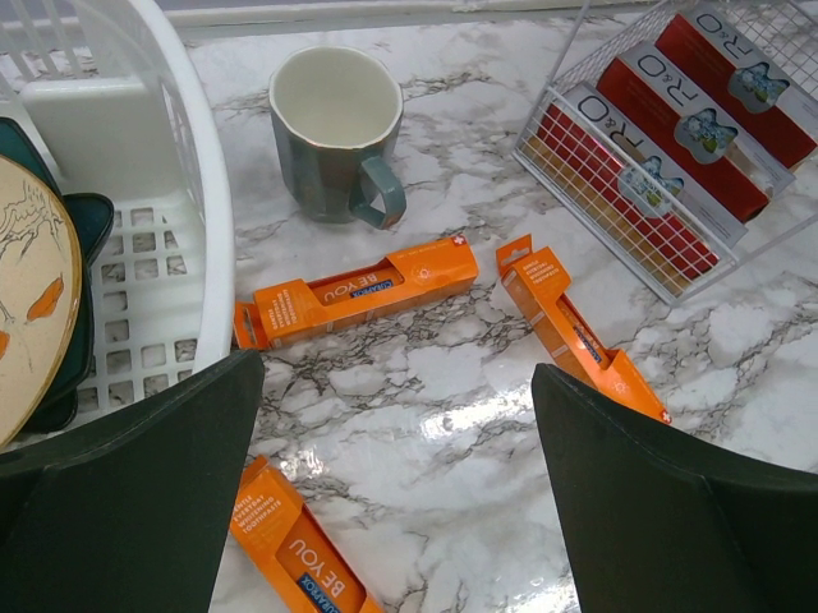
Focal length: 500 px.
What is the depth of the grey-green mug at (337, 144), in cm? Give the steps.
Physical size ≈ 12.2 cm
Edge pixels: (335, 47), (339, 223)
Size in the image = sqrt((339 - 335)^2 + (223 - 47)^2) = 176 px
Distance = focal length * physical size / size in the image = 500 * 12.2 / 176 = 34.7 cm
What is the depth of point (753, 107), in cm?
47.6
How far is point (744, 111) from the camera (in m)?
0.48
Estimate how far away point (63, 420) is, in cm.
28.5
